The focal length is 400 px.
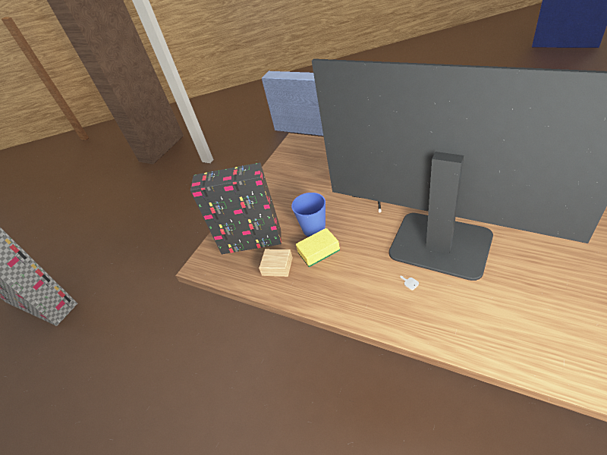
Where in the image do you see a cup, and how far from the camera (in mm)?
[310, 207], 1090 mm

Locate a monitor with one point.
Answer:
(467, 152)

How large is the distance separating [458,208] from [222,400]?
117.7 cm

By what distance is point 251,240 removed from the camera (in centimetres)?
106.0

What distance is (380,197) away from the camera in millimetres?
960

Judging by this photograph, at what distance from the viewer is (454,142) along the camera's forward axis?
76.5cm

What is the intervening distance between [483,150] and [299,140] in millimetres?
779

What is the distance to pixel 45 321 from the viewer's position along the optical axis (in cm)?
197.7

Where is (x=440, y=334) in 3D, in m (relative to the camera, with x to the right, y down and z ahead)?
(0.284, 0.222, 0.822)

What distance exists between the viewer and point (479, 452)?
127.6cm

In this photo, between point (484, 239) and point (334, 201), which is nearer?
point (484, 239)

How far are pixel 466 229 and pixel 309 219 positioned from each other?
1.292 ft

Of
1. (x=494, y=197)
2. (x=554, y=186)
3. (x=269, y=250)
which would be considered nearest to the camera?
(x=554, y=186)

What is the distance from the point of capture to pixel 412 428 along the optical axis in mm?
1357

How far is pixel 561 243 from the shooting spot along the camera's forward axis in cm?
92.7

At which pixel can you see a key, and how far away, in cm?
[410, 283], 91.8 cm

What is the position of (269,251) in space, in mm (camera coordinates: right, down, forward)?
(-87, 61, 1022)

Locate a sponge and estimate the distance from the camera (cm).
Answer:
[318,247], 99.9 cm

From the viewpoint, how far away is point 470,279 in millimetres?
896

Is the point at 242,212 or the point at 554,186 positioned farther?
the point at 242,212

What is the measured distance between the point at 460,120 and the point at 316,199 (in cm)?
44.1
